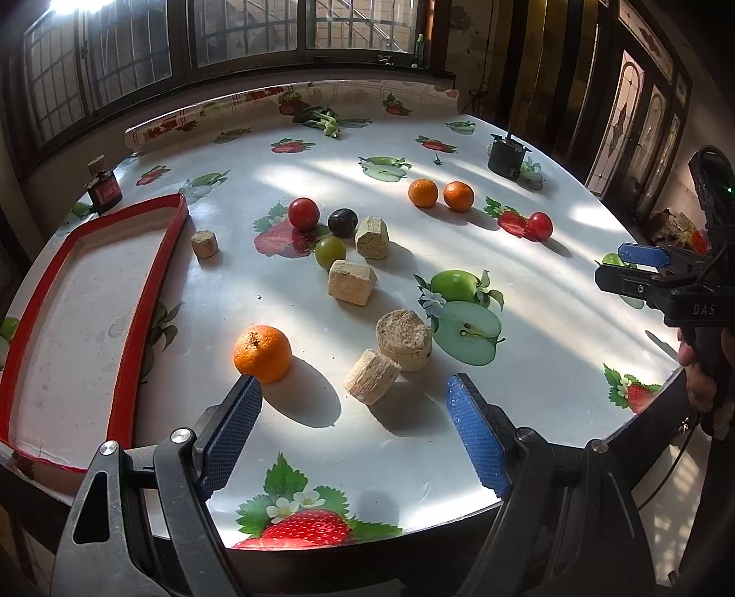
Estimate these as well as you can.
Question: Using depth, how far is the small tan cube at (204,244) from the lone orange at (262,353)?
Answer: The distance is about 14.2 cm.

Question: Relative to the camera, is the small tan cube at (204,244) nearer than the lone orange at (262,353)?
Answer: No.

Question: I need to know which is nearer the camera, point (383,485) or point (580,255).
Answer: It looks like point (383,485) is nearer.

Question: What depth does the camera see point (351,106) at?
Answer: It's 58.2 cm away.

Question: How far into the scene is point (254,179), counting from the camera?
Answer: About 34.0 cm from the camera.

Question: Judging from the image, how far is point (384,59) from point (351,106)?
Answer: Somewhere around 84.0 cm.

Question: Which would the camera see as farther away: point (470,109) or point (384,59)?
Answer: Point (470,109) lies farther out.

